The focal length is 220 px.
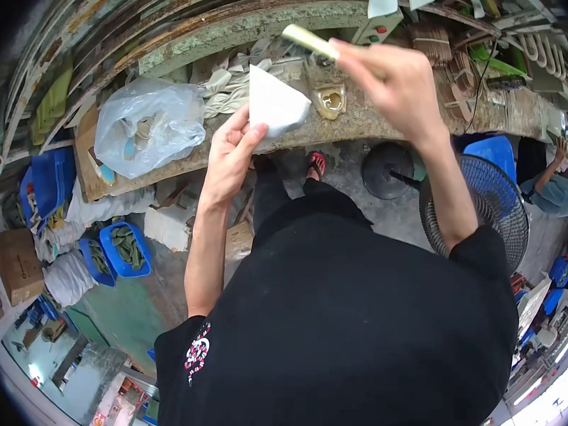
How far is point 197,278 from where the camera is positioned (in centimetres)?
35.3

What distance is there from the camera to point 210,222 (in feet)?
1.03

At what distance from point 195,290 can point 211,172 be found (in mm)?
223

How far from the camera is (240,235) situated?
110.0 cm

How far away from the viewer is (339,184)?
1.43 m

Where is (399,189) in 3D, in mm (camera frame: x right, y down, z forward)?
(819, -171, 1406)

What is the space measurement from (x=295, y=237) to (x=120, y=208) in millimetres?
1447

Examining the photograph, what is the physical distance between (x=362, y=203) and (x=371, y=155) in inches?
13.75

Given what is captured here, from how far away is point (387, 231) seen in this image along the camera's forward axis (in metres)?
1.53

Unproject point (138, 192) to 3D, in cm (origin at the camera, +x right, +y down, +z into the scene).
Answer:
(-103.8, -14.5, 130.3)

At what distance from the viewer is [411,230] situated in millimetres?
1515

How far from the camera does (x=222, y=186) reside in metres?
0.27

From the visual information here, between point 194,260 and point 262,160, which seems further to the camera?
point 262,160

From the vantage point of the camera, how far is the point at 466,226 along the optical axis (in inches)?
10.11

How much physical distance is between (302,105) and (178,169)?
668mm

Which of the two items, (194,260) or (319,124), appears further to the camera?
(319,124)

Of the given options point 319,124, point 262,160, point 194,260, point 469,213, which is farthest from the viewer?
point 262,160

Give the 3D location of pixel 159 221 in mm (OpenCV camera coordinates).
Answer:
(-733, 47, 1135)

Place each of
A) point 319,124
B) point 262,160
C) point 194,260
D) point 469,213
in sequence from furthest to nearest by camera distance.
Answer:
point 262,160 → point 319,124 → point 194,260 → point 469,213

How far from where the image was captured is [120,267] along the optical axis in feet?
5.53

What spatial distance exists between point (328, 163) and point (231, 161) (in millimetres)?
1223

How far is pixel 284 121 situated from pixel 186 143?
1.617 feet
